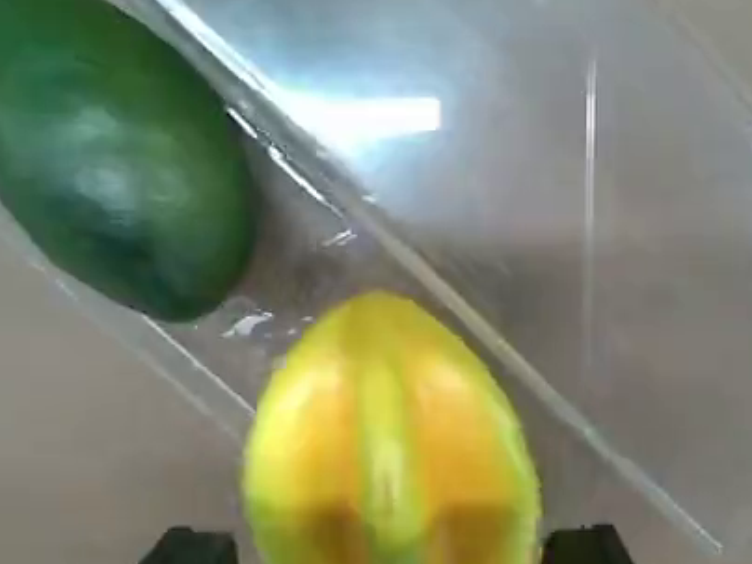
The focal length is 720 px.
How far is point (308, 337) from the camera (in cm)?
18.1
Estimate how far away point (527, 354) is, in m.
0.255
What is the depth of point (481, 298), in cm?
25.0
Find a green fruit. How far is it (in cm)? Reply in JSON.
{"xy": [103, 140], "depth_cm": 15.6}
